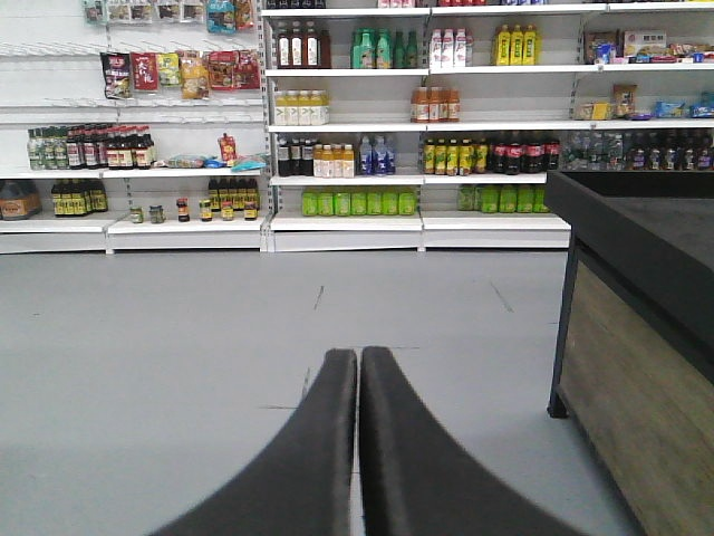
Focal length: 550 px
What's the range from the camera to point (243, 241) (m)?
Answer: Maybe 3.22 metres.
Check whether the distance from the camera to point (646, 174) exceeds 2 metres.
Answer: No.
How far is point (457, 179) located from point (322, 145) (m)?
Answer: Just about 0.80 metres.
How far do you reckon point (421, 480) is from point (646, 174) (m)?
Answer: roughly 1.66 metres
